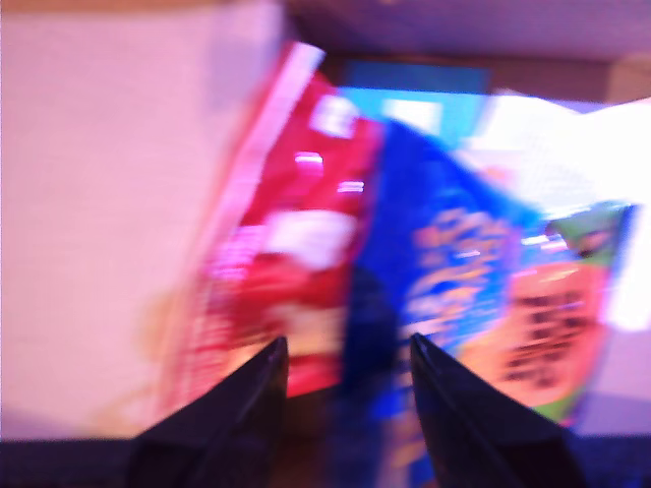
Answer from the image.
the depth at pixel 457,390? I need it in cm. 9.6
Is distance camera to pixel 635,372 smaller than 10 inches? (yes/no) Yes
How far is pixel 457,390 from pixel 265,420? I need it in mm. 44
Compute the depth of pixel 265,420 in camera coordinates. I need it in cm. 10.7
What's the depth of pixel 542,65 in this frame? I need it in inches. 7.6
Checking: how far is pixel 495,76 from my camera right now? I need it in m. 0.195
